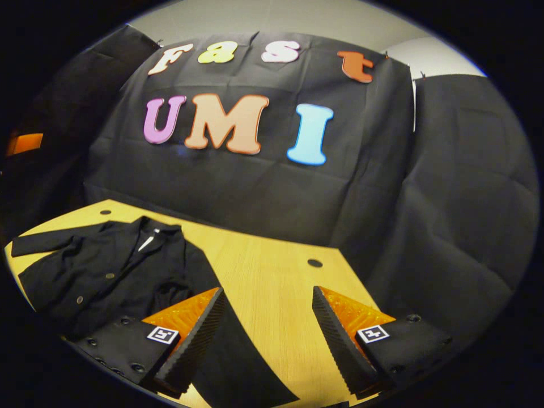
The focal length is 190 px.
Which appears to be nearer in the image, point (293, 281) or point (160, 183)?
point (293, 281)

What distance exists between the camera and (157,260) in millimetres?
353

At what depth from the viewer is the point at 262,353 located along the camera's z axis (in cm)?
18.3

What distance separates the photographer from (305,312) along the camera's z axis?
29.7 cm

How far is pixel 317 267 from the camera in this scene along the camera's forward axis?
0.487 meters

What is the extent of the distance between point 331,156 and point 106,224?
923 mm

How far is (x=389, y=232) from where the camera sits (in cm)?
76.5

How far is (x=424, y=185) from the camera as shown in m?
0.590

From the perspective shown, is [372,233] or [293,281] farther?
[372,233]

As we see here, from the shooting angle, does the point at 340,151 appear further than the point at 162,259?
Yes

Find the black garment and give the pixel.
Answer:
(105, 272)

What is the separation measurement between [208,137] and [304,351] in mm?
943

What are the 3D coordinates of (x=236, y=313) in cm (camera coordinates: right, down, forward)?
(-6.0, 21.0, 26.4)

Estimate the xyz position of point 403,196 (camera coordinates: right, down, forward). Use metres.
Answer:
(0.608, -0.057, 0.712)

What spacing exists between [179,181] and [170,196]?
0.358 feet

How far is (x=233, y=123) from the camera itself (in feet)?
2.604

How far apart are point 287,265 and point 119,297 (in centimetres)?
41.3

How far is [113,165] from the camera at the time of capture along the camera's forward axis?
34.37 inches
